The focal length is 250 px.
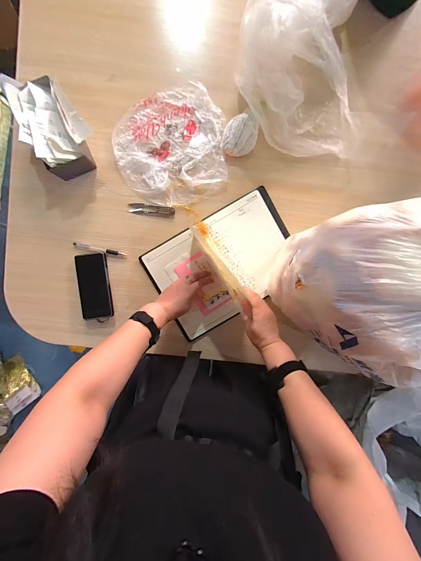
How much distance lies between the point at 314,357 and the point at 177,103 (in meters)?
0.734

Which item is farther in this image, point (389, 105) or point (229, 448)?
point (389, 105)

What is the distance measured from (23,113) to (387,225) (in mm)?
739

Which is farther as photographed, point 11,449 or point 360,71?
point 360,71

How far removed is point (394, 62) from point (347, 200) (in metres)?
0.386

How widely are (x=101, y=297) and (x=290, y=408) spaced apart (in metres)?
0.479

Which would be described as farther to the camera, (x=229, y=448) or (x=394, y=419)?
(x=394, y=419)

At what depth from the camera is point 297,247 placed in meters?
0.510

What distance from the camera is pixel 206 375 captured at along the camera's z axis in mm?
490

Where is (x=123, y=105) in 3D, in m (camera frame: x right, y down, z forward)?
(-0.225, -0.456, 0.644)

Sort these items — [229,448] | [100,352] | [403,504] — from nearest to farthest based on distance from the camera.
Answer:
[229,448] < [100,352] < [403,504]

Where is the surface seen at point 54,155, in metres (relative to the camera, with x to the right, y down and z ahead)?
(-0.327, -0.262, 0.521)

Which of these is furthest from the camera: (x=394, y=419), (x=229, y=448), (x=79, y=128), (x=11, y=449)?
(x=394, y=419)

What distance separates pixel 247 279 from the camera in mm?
641

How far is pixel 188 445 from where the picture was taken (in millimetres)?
343

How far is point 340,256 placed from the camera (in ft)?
1.337

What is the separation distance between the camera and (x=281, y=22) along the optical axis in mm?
495

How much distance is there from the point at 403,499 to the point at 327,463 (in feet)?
2.919

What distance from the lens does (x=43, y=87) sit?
21.20 inches

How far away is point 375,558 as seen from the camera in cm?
22.7

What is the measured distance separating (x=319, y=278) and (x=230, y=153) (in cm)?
38.4

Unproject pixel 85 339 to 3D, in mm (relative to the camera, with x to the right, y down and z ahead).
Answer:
(-322, 153, 640)

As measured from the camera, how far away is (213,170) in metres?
0.619
